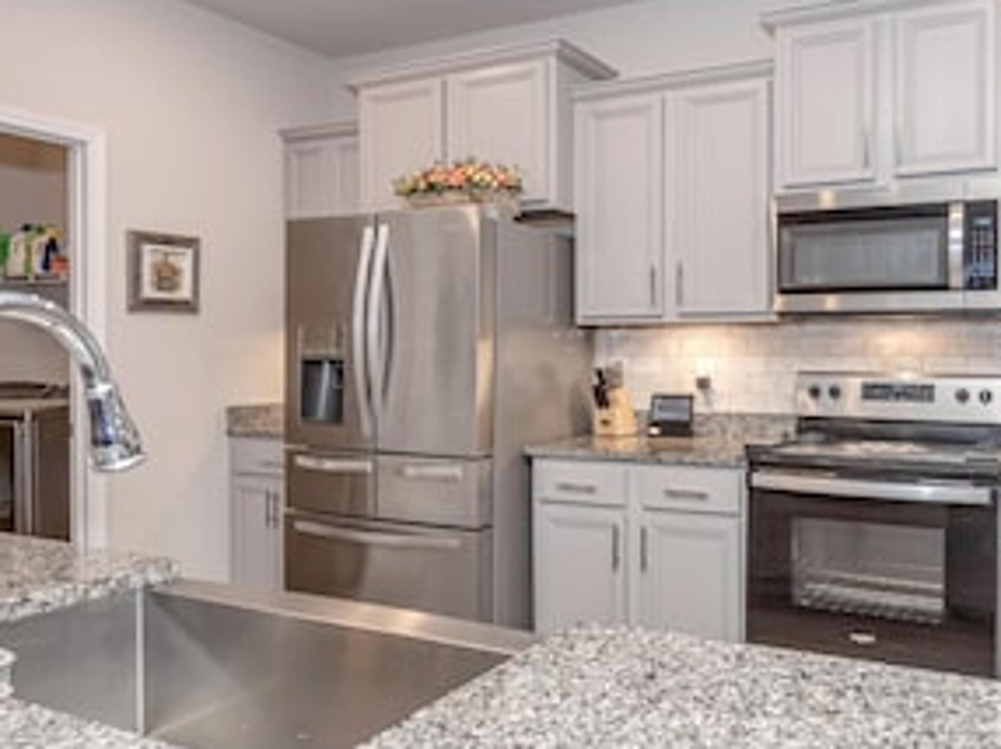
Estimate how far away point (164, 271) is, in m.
3.65
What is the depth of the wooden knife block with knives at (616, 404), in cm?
342.2
